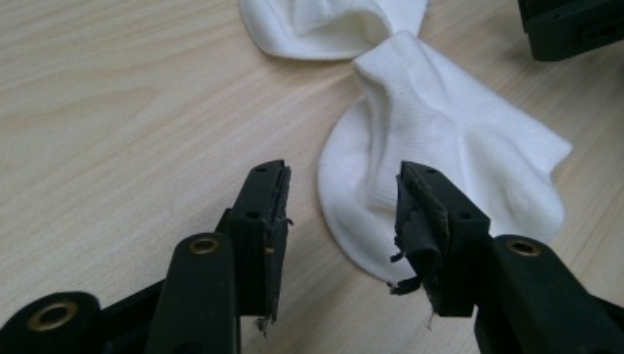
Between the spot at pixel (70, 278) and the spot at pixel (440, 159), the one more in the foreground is the spot at pixel (70, 278).
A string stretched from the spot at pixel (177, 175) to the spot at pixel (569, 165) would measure 17.2 centimetres.
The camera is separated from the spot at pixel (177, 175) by 12.7 centimetres.
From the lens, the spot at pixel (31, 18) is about 15.1 centimetres away.
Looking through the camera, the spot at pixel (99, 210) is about 11.6 centimetres away.
